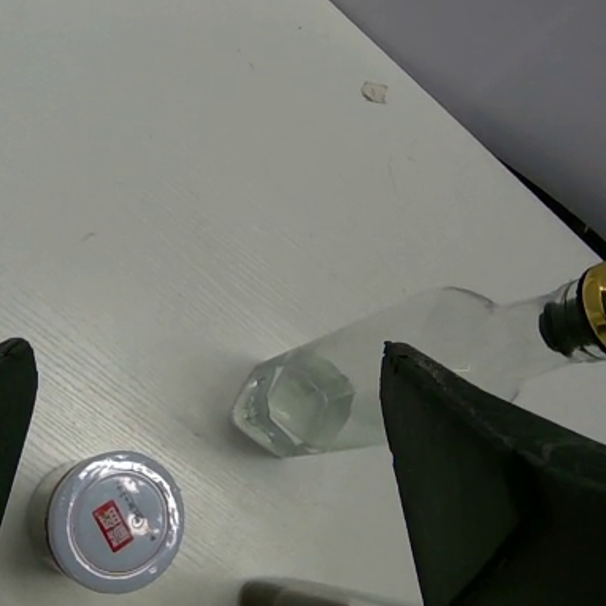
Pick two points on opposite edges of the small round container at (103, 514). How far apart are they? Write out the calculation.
True size ≈ 6.0 cm
Opposite edges: (88, 458), (130, 590)
Size in pixels = √((130 - 88)² + (590 - 458)²) = 139 px
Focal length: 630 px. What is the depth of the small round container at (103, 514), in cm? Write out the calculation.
Depth = focal length · true size / size in pixels = 630 · 6.0 / 139 = 27.2 cm
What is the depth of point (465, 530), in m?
0.096
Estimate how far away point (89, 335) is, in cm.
39.5
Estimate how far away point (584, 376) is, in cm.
56.3
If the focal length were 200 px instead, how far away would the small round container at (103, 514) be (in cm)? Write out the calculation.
Depth = focal length · true size / size in pixels = 200 · 6.0 / 139 = 8.6 cm
